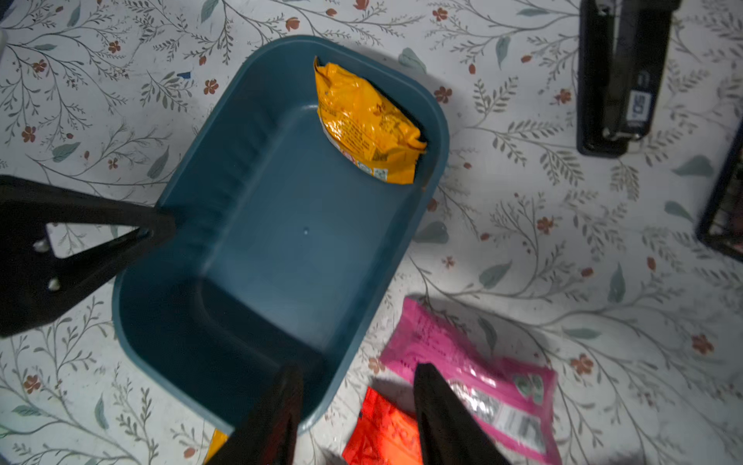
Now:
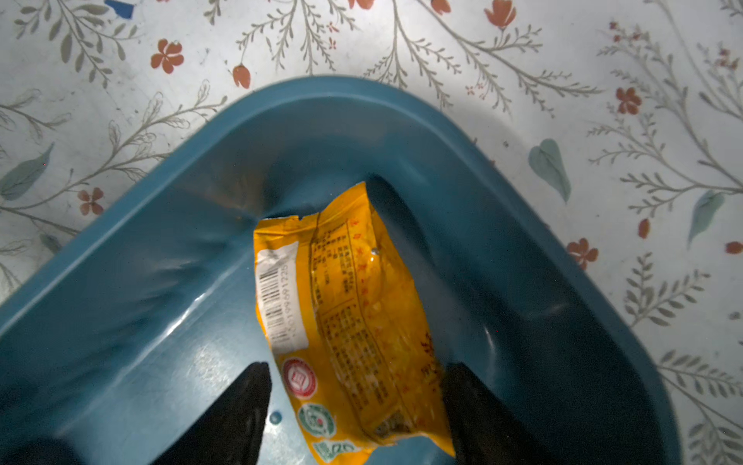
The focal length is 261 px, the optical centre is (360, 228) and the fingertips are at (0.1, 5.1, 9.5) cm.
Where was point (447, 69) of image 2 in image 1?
[344, 38]
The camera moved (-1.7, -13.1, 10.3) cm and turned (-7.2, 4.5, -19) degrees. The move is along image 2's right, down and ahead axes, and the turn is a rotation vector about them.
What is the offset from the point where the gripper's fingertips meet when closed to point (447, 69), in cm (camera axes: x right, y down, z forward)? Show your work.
Same point in image 1: (344, 38)
Lens distortion: small, but non-square pixels can throw off triangulation
Depth by eye ~ 13.6 cm
Right of the camera ~ 4.6 cm
Down from the camera ~ -7.7 cm
From the fingertips = (right, down, depth) - fingertips = (4.6, -7.7, 13.6) - (0.1, 5.1, 9.5) = (4.5, -12.8, 4.1) cm
Between the fingers? no
